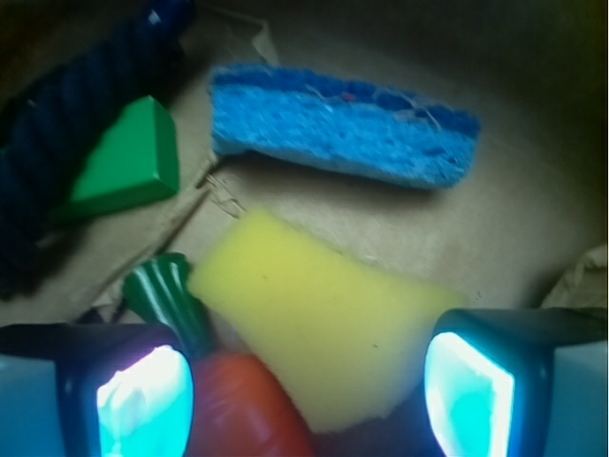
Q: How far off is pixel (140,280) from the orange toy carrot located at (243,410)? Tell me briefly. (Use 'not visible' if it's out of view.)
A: Around 0.043 metres.
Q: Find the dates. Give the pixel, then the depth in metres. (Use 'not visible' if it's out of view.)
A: not visible
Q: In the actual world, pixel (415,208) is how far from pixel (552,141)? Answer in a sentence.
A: It comes to 0.047 metres.
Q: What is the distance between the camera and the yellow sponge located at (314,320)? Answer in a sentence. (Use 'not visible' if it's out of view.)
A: The camera is 0.068 metres from the yellow sponge located at (314,320).
